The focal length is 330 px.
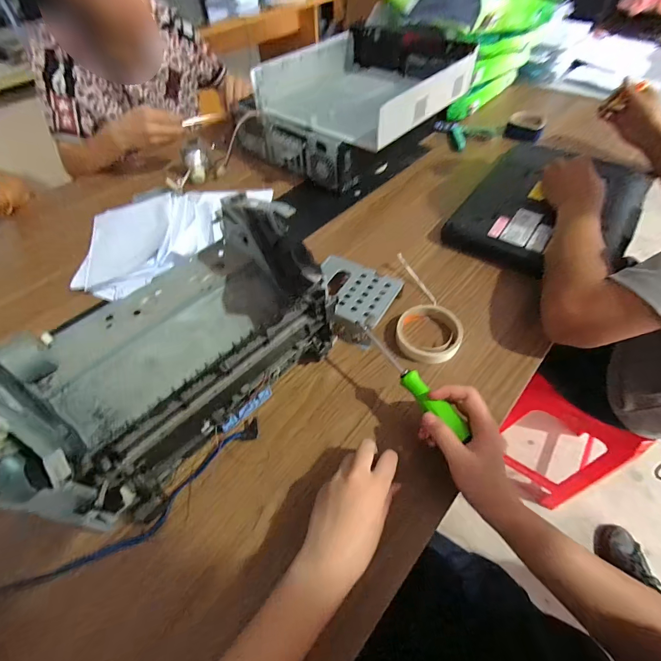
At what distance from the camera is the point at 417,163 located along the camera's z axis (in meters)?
0.78

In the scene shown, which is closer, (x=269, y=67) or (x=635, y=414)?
(x=635, y=414)

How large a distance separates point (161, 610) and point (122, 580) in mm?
48

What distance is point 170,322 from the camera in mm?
414

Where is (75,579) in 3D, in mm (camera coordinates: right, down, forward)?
(-241, 235, 314)

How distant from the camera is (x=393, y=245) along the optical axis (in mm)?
609

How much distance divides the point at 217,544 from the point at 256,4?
2.39 m

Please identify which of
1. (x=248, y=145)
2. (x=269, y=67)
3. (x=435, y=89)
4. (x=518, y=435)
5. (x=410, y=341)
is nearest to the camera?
(x=410, y=341)

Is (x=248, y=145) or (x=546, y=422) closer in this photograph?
(x=248, y=145)

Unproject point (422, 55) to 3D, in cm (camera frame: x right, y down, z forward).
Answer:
(21.8, -65.0, 78.6)

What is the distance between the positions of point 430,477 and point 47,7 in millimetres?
1085

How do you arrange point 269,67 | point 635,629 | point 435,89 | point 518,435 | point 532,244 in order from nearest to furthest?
1. point 635,629
2. point 532,244
3. point 435,89
4. point 269,67
5. point 518,435

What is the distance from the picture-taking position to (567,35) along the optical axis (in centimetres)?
121.9

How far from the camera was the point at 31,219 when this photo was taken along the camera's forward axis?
0.68 metres

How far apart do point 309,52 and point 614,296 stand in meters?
0.81

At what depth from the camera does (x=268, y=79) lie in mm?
726

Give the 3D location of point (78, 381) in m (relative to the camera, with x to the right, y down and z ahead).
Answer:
(-0.269, 0.054, 0.356)

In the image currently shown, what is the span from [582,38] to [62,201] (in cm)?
174.2

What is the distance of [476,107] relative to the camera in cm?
92.4

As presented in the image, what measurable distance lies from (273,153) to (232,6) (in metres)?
1.62

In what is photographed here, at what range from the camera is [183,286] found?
0.44 meters

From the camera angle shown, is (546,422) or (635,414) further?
(546,422)

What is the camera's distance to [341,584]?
0.26 metres
